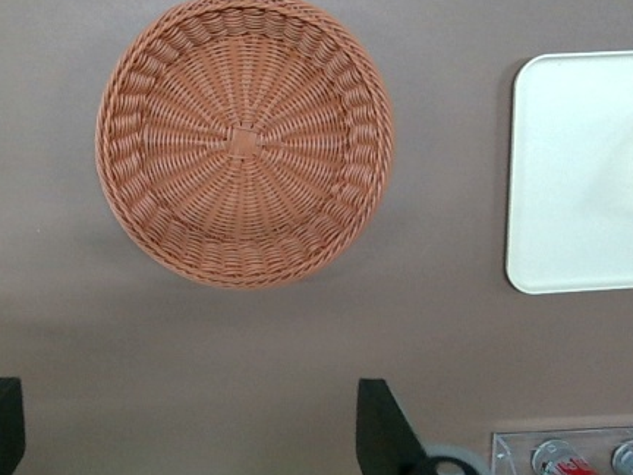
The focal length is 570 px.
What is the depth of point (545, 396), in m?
0.676
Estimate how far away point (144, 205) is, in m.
0.594
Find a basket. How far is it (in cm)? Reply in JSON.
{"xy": [246, 137], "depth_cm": 60.1}
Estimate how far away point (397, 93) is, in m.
0.607
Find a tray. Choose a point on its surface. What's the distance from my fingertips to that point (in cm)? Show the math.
Where the fingertips would meet: pixel (194, 387), depth ≈ 16.3 cm
Tray: pixel (585, 214), depth ≈ 63.3 cm
Ahead = object depth - fingertip depth = 63.3 - 16.3 = 47.0 cm
Right of the fingertips ≈ 40.3 cm
Down from the fingertips ≈ -4.2 cm
Distance = √(ahead² + right² + down²) = √(47.0² + 40.3² + (-4.2)²) = 62.1 cm
